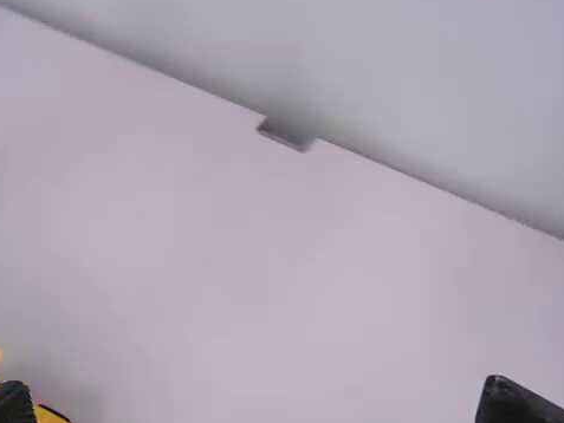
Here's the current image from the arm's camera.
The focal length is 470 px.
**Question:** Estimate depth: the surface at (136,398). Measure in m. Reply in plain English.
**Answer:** The surface at (136,398) is at a depth of 0.340 m.

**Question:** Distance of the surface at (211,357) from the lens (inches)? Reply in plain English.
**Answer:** The estimated depth of the surface at (211,357) from the camera is 14.4 in.

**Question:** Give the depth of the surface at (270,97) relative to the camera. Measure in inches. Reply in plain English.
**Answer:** Looking through the camera, the surface at (270,97) is about 22.3 in away.

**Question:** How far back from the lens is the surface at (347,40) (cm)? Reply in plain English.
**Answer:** The surface at (347,40) lies at roughly 47.4 cm from the camera.

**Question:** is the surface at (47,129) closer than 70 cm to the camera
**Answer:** Yes.

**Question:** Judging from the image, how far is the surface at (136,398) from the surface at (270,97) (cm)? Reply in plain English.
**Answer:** The distance of the surface at (136,398) from the surface at (270,97) is about 37.3 cm.

